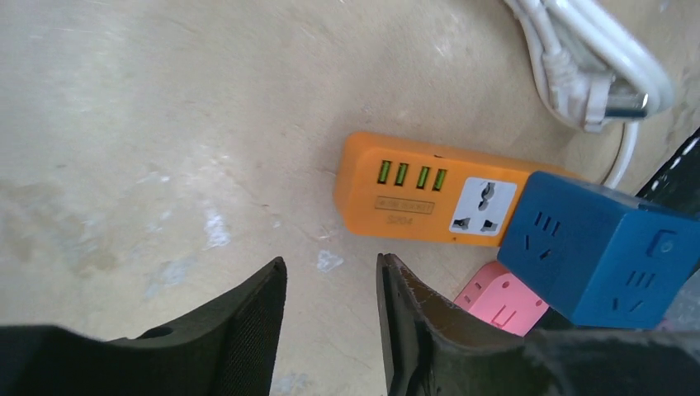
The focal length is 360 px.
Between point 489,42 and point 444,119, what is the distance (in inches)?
1.85

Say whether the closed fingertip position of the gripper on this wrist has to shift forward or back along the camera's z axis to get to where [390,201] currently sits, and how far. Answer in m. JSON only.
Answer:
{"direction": "forward", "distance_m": 0.036}

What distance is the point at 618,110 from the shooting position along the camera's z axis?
18.7 cm

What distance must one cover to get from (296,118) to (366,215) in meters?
0.063

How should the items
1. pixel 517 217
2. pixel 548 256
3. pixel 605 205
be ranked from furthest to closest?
pixel 517 217
pixel 548 256
pixel 605 205

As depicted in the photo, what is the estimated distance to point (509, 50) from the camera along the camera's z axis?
0.650 ft

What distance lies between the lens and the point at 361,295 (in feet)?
0.325

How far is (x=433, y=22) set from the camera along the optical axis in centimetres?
18.3

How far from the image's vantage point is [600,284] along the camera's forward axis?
0.157 meters

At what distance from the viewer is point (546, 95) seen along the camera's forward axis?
204 mm

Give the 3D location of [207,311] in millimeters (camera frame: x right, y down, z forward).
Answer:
(-35, 26, 83)

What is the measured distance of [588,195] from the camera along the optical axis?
16.2 centimetres

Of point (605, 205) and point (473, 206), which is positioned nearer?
point (605, 205)

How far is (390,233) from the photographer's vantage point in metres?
0.192

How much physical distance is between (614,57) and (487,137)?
0.072 metres

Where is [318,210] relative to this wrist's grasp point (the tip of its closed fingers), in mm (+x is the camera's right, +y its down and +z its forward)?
(-14, -18, 63)

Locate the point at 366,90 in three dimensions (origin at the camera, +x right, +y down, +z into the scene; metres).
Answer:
(0.006, -0.059, 0.189)

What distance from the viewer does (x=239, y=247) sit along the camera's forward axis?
0.209m

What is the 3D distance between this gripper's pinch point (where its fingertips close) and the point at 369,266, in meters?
0.091

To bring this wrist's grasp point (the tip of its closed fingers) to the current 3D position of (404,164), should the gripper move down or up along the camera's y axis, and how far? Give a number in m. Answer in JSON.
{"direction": "up", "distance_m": 0.043}

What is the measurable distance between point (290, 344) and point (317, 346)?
0.093 ft

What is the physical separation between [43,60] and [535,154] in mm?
266

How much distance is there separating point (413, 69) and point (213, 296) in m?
0.178

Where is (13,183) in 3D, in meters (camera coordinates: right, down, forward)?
(-0.165, -0.008, 0.169)

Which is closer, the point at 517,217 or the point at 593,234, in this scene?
the point at 593,234

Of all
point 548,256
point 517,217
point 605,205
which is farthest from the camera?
point 517,217
